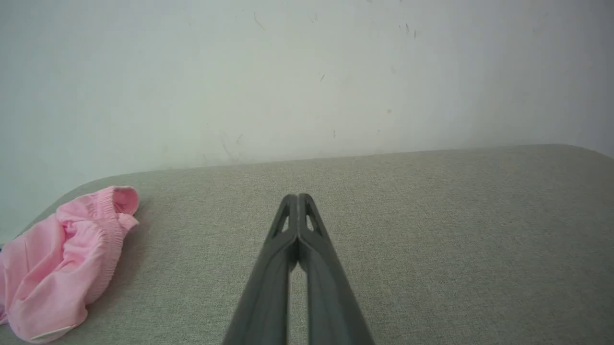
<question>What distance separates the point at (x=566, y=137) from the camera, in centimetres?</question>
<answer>60.5 cm</answer>
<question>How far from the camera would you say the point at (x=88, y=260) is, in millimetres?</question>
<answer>215 mm</answer>
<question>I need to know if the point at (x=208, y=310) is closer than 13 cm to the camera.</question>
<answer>nope</answer>
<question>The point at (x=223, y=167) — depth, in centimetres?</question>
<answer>43.3 cm</answer>
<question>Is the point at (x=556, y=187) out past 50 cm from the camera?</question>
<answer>nope</answer>
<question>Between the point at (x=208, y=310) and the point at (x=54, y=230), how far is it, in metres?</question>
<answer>0.213 m</answer>
